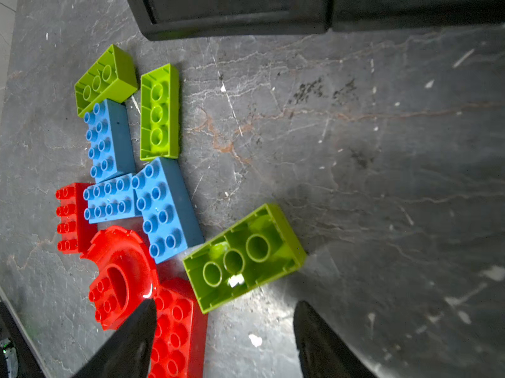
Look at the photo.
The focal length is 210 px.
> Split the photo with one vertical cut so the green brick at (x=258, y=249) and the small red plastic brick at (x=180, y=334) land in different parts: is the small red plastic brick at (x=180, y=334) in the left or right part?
Left.
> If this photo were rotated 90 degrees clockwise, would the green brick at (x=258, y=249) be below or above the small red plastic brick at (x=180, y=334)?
Below.
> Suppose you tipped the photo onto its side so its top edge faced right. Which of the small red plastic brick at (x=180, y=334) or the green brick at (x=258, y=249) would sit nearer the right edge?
The green brick.
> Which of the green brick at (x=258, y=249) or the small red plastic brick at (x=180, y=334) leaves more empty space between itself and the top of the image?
The small red plastic brick.
